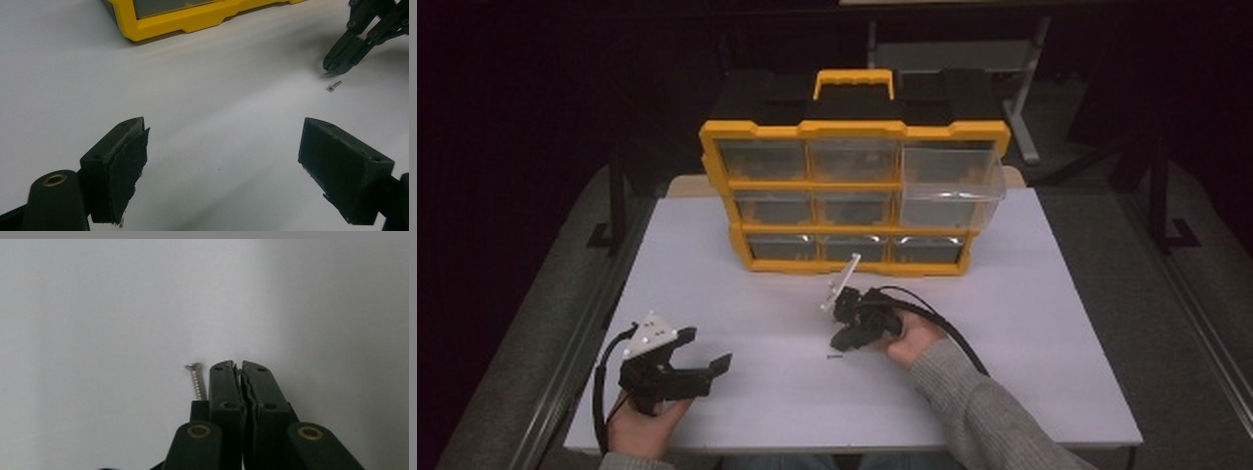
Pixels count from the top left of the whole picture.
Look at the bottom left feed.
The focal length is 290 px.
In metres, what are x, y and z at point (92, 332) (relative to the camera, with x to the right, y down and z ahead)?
(-0.051, -0.010, 0.133)

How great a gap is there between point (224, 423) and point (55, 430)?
0.087 m

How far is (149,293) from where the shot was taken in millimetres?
134

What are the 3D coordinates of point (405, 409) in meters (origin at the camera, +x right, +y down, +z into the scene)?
(0.075, 0.020, 0.106)

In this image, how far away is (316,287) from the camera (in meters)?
0.123

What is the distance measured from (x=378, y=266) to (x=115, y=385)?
0.401 feet

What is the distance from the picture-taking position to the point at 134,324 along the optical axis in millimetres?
131

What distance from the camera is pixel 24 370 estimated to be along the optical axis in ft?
0.438

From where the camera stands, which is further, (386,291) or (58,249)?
(58,249)

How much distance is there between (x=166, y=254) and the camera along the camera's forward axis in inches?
5.43

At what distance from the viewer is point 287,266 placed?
0.417ft

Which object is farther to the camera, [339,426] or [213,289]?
[213,289]

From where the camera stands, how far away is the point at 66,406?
0.414ft

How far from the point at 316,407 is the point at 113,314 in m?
0.096

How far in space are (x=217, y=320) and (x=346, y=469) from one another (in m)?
0.083

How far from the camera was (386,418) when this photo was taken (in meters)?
0.106
